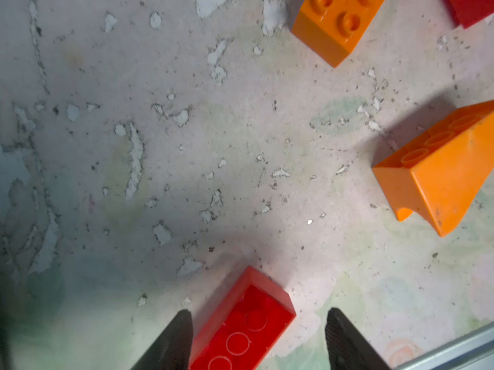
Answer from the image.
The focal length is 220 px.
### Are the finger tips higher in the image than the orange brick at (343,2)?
No.

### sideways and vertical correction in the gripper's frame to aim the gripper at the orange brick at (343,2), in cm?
4.0 centimeters to the right and 11.4 centimeters up.

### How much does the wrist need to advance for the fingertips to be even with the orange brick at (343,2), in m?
0.068 meters.

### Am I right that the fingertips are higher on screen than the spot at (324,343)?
Yes.

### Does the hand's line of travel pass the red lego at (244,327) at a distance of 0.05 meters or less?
Yes.

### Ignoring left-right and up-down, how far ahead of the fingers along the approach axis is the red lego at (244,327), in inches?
0.3 inches.

